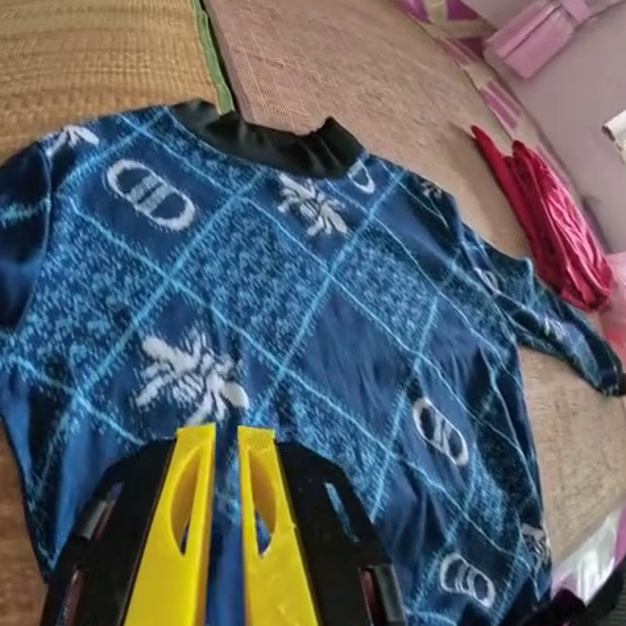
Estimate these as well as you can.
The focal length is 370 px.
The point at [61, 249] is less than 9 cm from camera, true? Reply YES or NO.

NO

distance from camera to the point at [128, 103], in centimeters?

33.3 cm.

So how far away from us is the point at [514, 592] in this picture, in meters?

0.296 m, roughly.

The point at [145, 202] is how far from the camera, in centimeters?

Its depth is about 27.9 cm.

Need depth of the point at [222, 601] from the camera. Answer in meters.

Close to 0.176 m.

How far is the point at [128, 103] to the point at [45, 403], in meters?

The distance is about 0.318 m.

